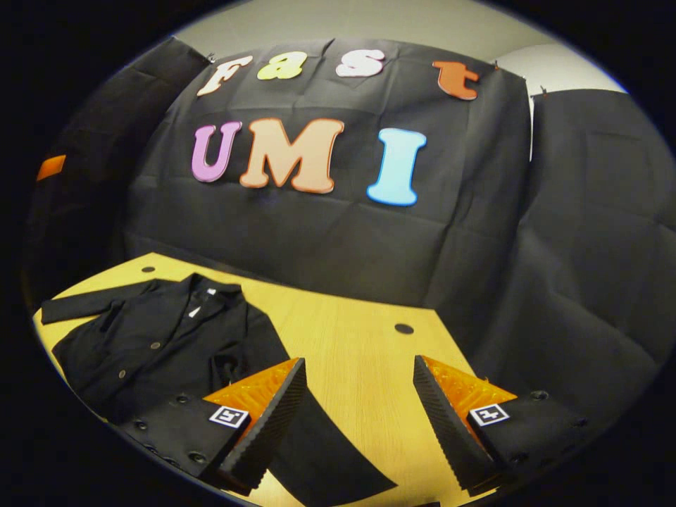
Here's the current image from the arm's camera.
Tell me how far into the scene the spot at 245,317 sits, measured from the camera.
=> 46.2 cm
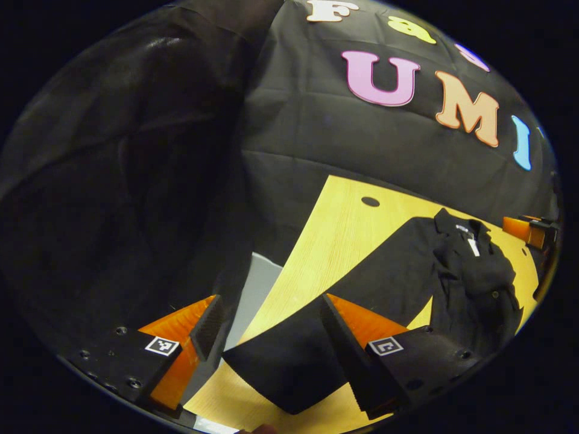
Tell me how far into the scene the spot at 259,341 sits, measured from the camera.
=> 16.2 cm
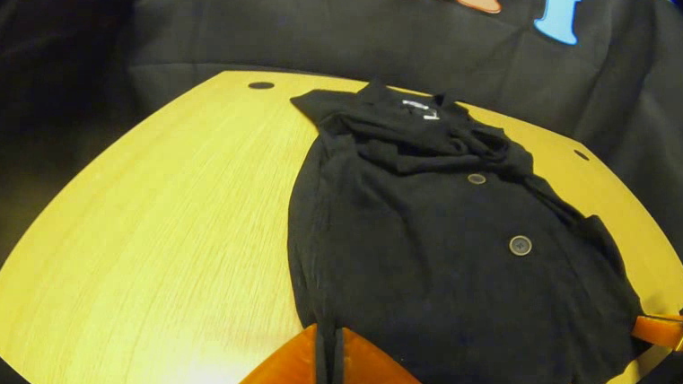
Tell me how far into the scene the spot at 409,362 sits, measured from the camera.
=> 13.3 cm
